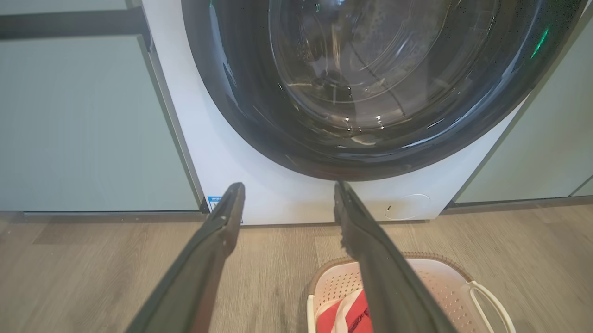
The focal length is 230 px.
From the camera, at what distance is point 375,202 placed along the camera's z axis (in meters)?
0.54

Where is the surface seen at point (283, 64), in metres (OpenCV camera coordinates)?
(-0.017, -0.138, 0.329)

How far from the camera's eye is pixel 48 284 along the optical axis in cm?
47.9

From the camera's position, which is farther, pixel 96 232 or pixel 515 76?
pixel 96 232

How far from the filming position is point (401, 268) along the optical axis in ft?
0.20

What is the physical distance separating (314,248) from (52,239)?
26.83 inches

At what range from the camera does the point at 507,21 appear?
0.889 feet

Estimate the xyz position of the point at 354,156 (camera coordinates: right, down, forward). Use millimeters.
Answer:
(103, -7, 394)

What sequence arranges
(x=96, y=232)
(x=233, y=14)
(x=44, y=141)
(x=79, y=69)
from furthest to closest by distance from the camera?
(x=96, y=232) → (x=44, y=141) → (x=79, y=69) → (x=233, y=14)

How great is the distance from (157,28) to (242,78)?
117 millimetres

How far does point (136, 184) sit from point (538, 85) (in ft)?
2.57

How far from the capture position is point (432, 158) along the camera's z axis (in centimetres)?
39.7

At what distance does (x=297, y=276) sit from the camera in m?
0.52

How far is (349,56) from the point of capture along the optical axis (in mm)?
340

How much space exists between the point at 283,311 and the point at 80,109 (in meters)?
0.51

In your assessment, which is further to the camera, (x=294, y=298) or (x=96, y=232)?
(x=96, y=232)

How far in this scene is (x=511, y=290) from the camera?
0.51m

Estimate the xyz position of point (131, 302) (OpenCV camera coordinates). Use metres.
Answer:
(-0.345, 0.301, 0.464)

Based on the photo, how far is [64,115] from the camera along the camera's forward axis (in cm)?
34.7

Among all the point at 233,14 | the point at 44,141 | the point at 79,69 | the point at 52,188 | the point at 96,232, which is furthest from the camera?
the point at 96,232

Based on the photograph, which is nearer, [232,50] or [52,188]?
[232,50]

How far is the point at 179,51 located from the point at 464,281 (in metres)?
0.58

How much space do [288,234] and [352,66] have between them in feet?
1.42
